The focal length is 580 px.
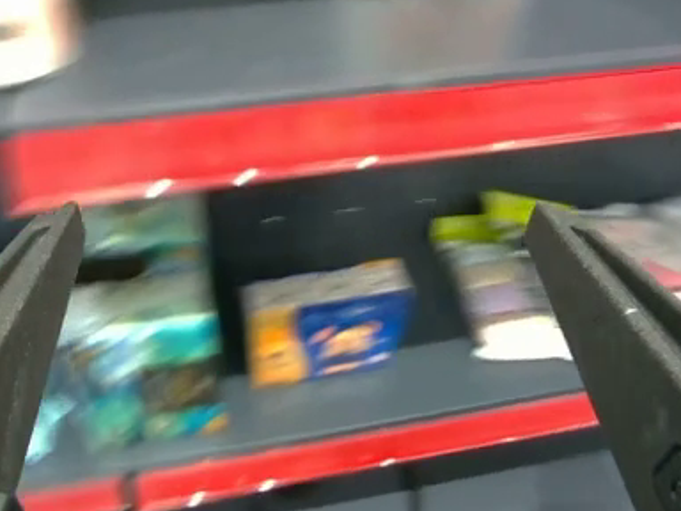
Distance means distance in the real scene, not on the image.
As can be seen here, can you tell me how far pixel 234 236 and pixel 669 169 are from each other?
2.124ft

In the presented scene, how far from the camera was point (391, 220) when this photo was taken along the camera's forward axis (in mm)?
833

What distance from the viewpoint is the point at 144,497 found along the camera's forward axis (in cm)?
58.5

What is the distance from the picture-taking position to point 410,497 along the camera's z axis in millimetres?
975

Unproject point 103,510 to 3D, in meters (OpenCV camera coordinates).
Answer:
(-0.243, 0.262, 0.574)

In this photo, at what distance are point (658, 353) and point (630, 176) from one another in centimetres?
90.1

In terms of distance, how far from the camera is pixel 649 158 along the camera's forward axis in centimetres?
89.4

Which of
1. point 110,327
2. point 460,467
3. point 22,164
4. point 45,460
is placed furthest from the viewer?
point 460,467

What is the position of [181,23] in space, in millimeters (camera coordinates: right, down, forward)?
(-111, -162, 391)

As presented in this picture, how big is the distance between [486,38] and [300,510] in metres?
0.799

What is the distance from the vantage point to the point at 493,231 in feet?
2.724

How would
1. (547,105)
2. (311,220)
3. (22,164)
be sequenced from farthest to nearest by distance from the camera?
(311,220), (547,105), (22,164)

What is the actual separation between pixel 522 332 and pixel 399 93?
1.500 feet

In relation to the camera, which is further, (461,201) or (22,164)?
(461,201)

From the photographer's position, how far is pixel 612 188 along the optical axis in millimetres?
912

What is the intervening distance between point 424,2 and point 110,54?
0.232 metres

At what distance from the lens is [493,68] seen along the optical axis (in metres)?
0.353

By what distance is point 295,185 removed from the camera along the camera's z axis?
748mm

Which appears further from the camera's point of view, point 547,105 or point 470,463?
point 470,463

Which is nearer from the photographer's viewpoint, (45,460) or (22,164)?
(22,164)

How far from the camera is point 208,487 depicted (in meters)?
0.601

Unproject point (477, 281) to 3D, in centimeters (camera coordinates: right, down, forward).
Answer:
(17.3, 3.2, 76.9)

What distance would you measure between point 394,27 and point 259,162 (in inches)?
5.83
